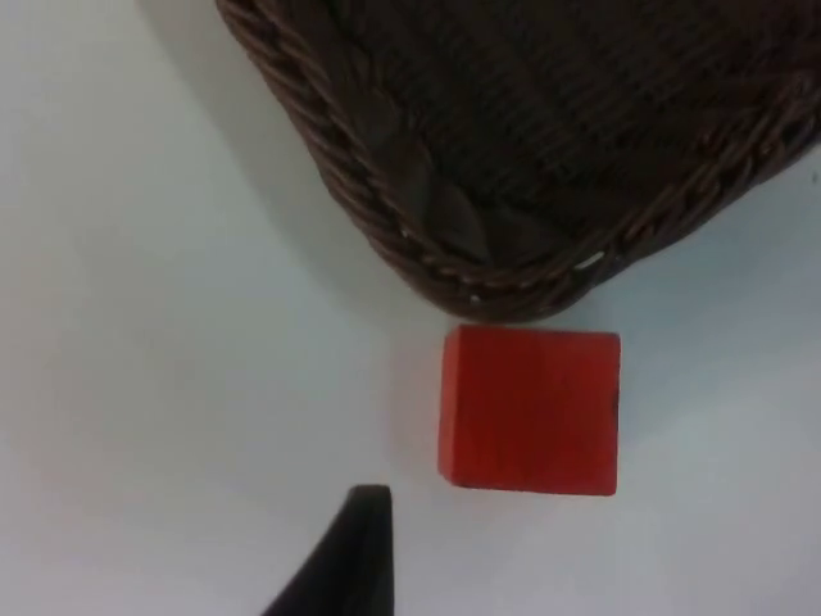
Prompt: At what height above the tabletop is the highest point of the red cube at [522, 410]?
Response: The top of the red cube at [522, 410] is 4.9 centimetres above the tabletop.

